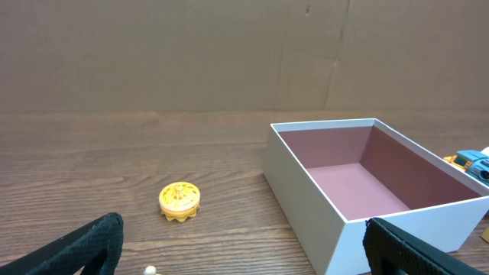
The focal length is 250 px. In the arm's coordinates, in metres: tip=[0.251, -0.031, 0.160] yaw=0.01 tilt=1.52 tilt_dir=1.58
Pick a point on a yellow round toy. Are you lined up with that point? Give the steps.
Yellow round toy: at (180, 193)
Spot straight below the gripper: below the picture
Offset right in the picture ≈ -0.070 m
Offset up in the picture ≈ 0.177 m
Picture right, in the arm's axes = (cos(yaw), sin(yaw)) = (cos(0.01), sin(0.01)) = (1.000, 0.010)
Picture up, in the arm's axes = (-sin(yaw), cos(yaw)) = (-0.010, 1.000)
Move = offset right * picture right + offset up * picture up = -0.070 * (1.000, 0.010) + 0.177 * (-0.010, 1.000) = (-0.072, 0.176) m
Goal = tip + move = (0.251, -0.031) + (-0.072, 0.176) = (0.179, 0.145) m
Distance to move = sqrt((-0.072)^2 + 0.176^2) = 0.190 m
Lined up (within 0.02 m)? 0.190 >= 0.02, so no
